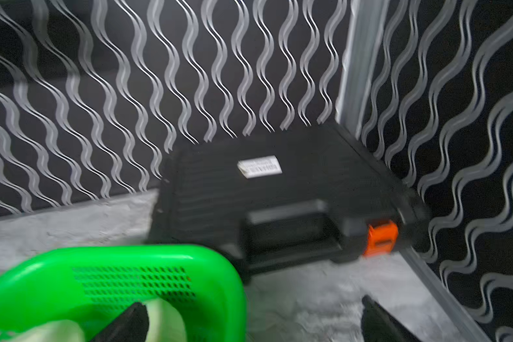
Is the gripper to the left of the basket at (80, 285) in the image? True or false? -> False.
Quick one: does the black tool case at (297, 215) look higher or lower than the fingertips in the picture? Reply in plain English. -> The black tool case at (297, 215) is higher in the picture.
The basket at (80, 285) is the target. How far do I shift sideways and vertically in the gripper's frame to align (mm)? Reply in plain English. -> The in-plane displacement from the gripper axis to the basket at (80, 285) amounts to 211 millimeters left and 121 millimeters down.
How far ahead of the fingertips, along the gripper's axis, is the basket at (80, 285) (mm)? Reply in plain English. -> The approach depth from the fingertips to the basket at (80, 285) is about 121 millimeters.
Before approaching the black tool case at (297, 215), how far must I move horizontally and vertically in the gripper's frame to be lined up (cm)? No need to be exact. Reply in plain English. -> The alignment correction needed for the black tool case at (297, 215) in the end effector's frame is 5 centimeters right and 7 centimeters down.
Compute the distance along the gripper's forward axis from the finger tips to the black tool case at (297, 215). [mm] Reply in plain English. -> The fingertips would draw level with the black tool case at (297, 215) after a forward move of 192 millimeters.
